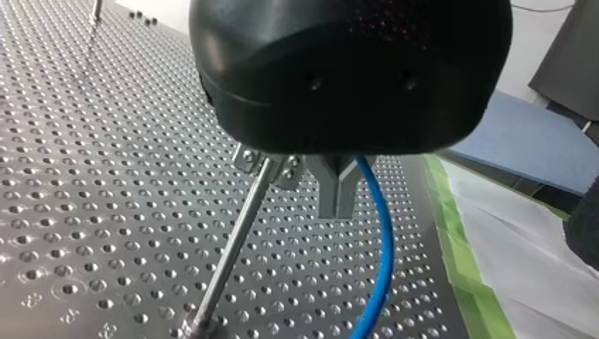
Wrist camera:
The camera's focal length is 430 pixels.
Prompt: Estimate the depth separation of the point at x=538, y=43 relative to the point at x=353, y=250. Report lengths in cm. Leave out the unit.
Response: 98.4

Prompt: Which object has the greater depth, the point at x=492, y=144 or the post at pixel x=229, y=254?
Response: point at x=492, y=144

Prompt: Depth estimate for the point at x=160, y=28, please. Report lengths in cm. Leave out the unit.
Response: 75.9

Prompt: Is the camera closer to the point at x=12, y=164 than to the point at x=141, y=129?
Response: yes

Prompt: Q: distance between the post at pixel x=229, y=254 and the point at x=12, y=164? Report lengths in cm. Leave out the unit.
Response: 18.6

